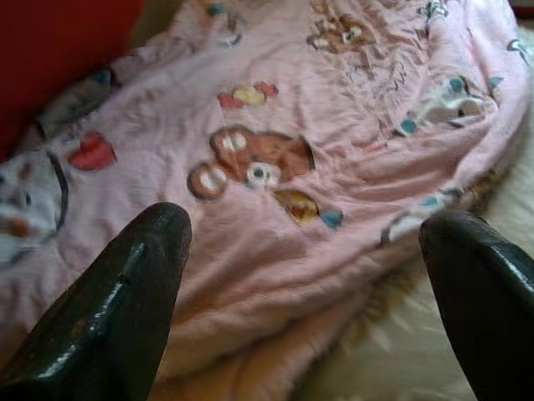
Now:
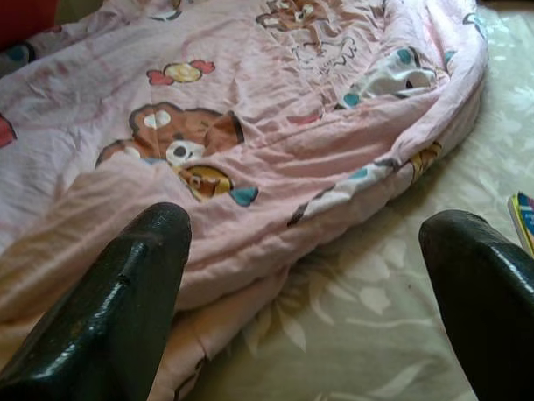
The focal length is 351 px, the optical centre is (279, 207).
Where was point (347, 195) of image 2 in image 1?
[422, 221]
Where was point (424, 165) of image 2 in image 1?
[481, 192]
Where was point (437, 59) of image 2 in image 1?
[482, 85]
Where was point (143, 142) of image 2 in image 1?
[225, 163]
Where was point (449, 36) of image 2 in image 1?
[493, 61]
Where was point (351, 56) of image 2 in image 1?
[402, 81]
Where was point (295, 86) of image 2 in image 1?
[353, 111]
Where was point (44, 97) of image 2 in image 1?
[136, 121]
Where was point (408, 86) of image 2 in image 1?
[460, 114]
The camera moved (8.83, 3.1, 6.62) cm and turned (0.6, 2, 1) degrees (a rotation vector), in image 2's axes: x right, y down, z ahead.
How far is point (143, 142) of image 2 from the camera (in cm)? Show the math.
In image 1: (225, 163)
Lens distortion: small
With the camera's turn undone = (225, 163) rotated by (-0.6, -2, -1) degrees = (212, 168)
Parallax in x = 212 - 143 = 69 px
Pixels from centre = 212 - 279 = -67 px
Depth = (focal length * move right - pixels from centre * move ahead) / parallax = (351 * 8.83 - (-67) * 6.62) / 69 = (3099.33 - (-443.54)) / 69 = 3542.87 / 69 = 51.3 cm
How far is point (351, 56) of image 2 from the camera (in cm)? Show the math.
In image 1: (402, 81)
Lens distortion: small
With the camera's turn undone = (402, 81) rotated by (-0.6, -2, -1) degrees = (386, 85)
Parallax in x = 386 - 351 = 35 px
Pixels from centre = 386 - 279 = 107 px
Depth = (focal length * move right - pixels from centre * move ahead) / parallax = (351 * 8.83 - 107 * 6.62) / 35 = (3099.33 - 708.34) / 35 = 2390.99 / 35 = 68.3 cm
